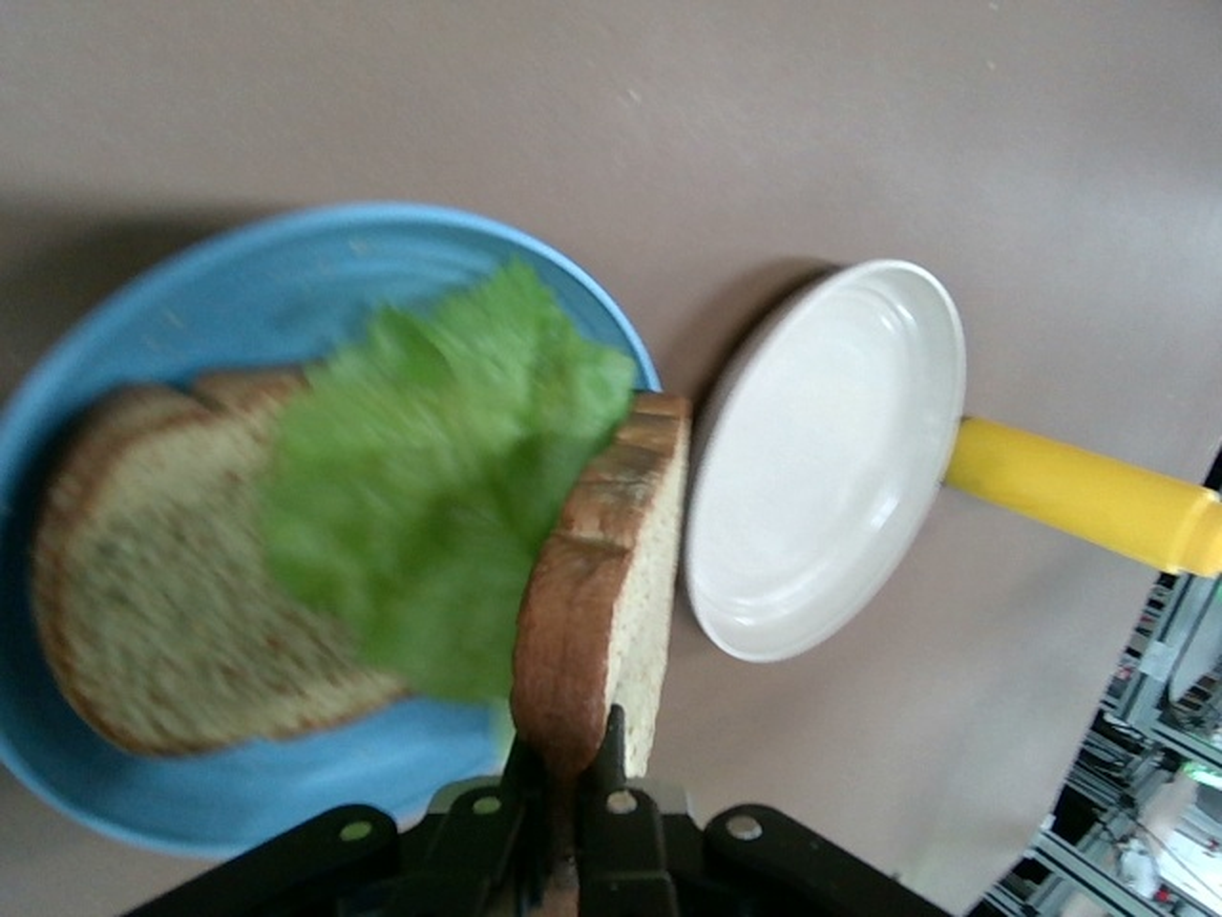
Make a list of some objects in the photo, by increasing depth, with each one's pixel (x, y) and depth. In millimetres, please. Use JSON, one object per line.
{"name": "green lettuce leaf", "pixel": [421, 476], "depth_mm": 180}
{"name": "blue plate", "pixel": [293, 287], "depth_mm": 184}
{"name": "yellow cylindrical object", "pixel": [1152, 518], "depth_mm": 373}
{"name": "white plate", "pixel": [825, 444], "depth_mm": 375}

